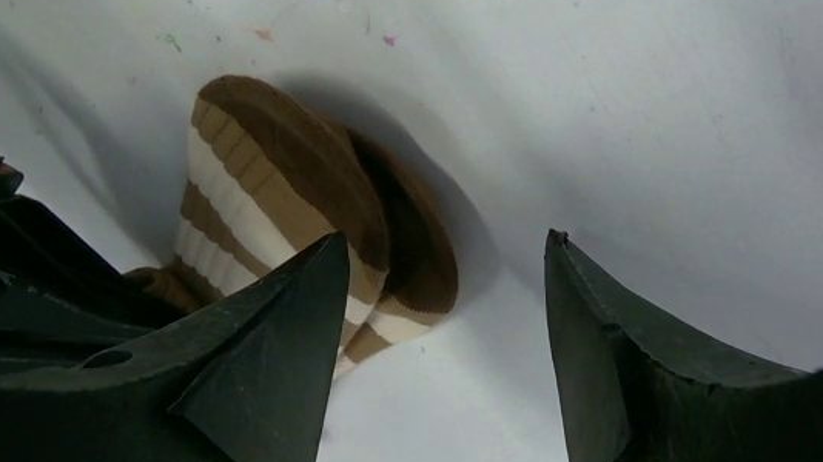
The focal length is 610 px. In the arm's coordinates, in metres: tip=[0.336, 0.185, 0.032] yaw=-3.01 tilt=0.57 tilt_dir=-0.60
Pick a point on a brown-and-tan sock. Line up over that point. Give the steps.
Brown-and-tan sock: at (284, 179)
Going straight down, the gripper lands at: (478, 207)
Error right in the image ≈ -0.050 m
Error up in the image ≈ 0.007 m
Image right, in the arm's axes = (cos(yaw), sin(yaw)) = (cos(-3.01), sin(-3.01)) = (-0.991, -0.131)
Image up, in the arm's axes = (-sin(yaw), cos(yaw)) = (0.131, -0.991)
Move = error right · image right + error up · image up = -0.050 · (-0.991, -0.131) + 0.007 · (0.131, -0.991) = (0.050, 0.000) m
New position = tip + move = (0.336, 0.185) + (0.050, 0.000) = (0.386, 0.185) m
Length of the move = √(0.050² + 0.000²) = 0.050 m
Lined up before the move (within 0.02 m)? 0.050 ≥ 0.02, so no
